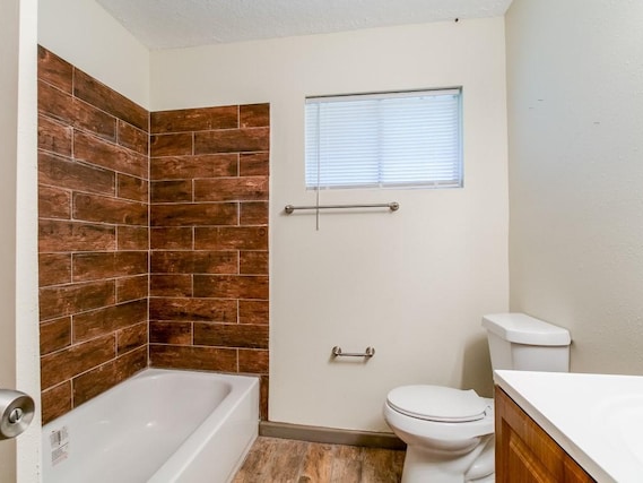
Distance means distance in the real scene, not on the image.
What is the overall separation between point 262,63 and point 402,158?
3.40 feet

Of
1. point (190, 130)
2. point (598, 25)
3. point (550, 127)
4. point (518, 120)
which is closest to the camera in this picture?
point (598, 25)

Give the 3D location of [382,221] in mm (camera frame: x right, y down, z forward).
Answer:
(351, -119, 1874)

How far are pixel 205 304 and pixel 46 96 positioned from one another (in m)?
1.30

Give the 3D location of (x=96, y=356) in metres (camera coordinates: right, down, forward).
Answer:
(-1.18, 0.60, 1.64)

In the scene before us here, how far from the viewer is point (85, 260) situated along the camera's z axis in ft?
5.15

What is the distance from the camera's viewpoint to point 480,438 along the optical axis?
1.37 meters

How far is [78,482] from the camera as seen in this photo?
1437 millimetres

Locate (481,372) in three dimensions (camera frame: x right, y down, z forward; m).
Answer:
(0.89, 0.73, 1.81)

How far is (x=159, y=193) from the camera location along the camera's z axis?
2.03 metres

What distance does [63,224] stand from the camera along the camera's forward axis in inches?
57.4

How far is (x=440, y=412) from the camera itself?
4.49 ft

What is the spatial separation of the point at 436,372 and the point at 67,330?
75.3 inches

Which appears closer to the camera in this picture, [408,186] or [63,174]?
[63,174]

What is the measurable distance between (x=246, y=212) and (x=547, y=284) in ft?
5.17

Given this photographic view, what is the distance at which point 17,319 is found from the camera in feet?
1.34

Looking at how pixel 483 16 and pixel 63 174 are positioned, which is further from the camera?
pixel 483 16

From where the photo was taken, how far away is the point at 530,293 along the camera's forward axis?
1.57m

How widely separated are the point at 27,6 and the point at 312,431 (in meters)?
2.07

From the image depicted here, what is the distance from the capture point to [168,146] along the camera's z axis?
79.4 inches

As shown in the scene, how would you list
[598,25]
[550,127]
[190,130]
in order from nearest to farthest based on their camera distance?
1. [598,25]
2. [550,127]
3. [190,130]

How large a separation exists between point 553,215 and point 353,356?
1.22 m
